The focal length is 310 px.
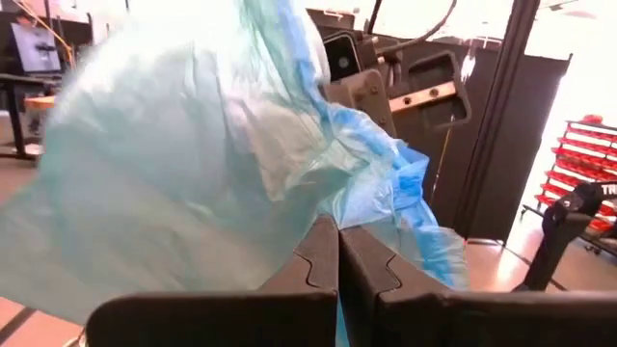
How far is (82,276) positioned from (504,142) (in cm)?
328.5

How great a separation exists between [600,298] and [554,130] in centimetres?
450.2

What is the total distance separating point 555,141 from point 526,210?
856 mm

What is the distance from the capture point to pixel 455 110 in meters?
0.240

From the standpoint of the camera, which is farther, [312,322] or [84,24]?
[84,24]

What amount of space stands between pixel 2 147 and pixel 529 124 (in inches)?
228.43

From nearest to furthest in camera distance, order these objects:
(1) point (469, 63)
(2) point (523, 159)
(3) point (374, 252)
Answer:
(3) point (374, 252), (1) point (469, 63), (2) point (523, 159)

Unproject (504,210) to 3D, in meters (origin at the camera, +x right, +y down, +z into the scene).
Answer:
(1.884, 0.332, 3.016)

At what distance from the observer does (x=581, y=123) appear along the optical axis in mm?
3324

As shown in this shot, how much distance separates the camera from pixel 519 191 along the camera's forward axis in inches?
117.61

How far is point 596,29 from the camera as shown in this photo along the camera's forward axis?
314.3 centimetres

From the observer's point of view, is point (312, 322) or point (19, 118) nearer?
point (312, 322)

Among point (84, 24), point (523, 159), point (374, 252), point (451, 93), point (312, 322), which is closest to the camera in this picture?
point (312, 322)

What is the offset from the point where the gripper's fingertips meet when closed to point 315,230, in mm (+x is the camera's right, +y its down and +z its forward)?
(-9, -4, -20)

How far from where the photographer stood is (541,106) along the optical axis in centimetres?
278.9

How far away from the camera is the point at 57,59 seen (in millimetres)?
3632

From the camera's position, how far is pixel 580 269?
2.742 m

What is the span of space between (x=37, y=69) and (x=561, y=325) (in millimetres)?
4776

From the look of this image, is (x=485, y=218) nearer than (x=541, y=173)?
Yes

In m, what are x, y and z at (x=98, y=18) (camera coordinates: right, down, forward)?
(-2.938, -2.183, 4.271)

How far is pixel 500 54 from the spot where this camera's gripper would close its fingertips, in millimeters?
695

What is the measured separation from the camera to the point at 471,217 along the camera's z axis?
721 millimetres

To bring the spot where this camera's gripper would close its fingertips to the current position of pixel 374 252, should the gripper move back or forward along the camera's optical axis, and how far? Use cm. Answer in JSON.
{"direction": "back", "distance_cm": 3.4}

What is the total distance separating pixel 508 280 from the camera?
96.74 inches

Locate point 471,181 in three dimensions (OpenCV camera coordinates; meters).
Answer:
(0.363, 0.012, 0.703)

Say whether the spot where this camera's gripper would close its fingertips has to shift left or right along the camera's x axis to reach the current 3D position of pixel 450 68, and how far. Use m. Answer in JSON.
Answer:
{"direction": "right", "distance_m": 0.100}
